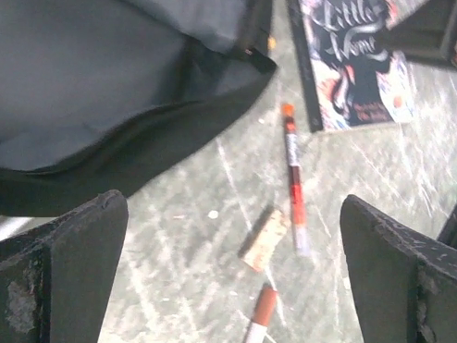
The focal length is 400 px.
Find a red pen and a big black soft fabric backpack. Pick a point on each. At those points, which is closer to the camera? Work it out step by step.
Red pen: pixel (294, 177), depth ~ 37.4 cm
Big black soft fabric backpack: pixel (63, 61), depth ~ 27.8 cm
Comparison: 27.8 < 37.4
Closer: big black soft fabric backpack
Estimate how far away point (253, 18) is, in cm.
28.6
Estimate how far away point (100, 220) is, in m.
0.12
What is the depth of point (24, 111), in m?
0.26
